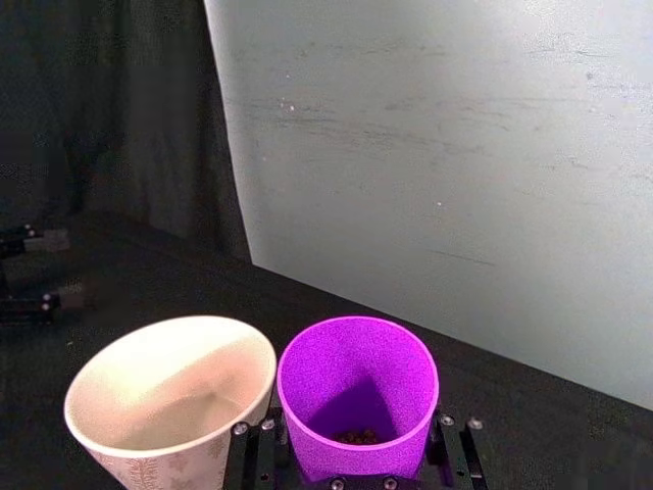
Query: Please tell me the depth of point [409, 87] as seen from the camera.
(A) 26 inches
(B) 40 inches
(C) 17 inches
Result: A
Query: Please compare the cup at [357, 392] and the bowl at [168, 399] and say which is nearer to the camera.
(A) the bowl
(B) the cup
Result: B
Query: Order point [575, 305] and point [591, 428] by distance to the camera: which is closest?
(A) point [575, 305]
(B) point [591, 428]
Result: B
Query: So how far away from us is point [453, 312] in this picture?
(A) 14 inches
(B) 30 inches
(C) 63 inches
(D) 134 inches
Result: B
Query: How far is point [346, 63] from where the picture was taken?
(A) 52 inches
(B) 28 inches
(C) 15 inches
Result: B
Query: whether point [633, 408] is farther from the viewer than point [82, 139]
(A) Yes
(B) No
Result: B
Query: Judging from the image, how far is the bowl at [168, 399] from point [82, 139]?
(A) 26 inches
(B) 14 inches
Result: A
